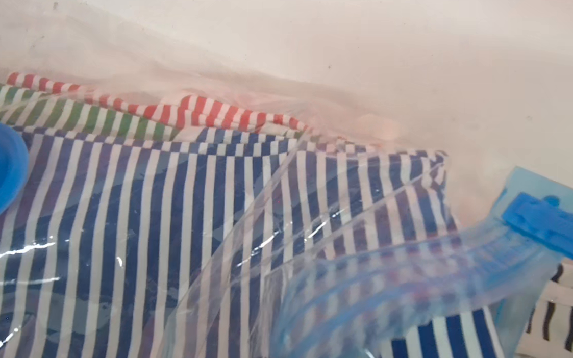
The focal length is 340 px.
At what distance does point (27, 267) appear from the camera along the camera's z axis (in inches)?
5.73

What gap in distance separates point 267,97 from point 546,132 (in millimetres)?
214

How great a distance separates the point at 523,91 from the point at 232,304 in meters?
0.271

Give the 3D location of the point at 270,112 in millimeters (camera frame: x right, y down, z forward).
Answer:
(-12, -41, 227)

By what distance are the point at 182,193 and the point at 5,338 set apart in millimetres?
97

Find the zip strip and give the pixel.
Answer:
(383, 289)

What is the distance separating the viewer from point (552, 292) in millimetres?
225

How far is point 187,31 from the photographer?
0.239 m

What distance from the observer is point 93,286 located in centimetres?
15.3

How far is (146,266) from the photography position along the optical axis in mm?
159

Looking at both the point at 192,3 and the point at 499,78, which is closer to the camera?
the point at 192,3

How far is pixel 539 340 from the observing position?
21.9 cm

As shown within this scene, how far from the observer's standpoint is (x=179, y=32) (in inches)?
9.34

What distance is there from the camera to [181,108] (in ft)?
0.700

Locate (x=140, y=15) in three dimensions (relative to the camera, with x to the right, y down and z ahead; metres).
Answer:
(-0.103, -0.107, 0.235)

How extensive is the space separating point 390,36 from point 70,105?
0.231m

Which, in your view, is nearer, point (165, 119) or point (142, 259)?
point (142, 259)

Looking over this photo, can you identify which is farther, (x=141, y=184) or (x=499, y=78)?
(x=499, y=78)
